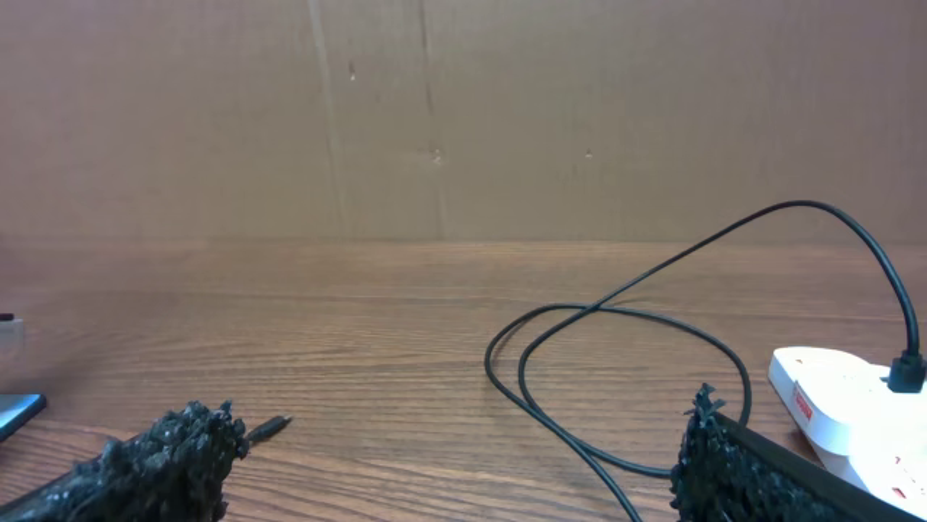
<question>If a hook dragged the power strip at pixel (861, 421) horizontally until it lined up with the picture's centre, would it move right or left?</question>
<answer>left</answer>
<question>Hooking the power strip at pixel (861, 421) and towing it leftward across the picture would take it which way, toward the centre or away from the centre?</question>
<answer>toward the centre</answer>
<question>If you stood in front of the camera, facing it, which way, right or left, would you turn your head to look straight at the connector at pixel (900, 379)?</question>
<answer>left</answer>
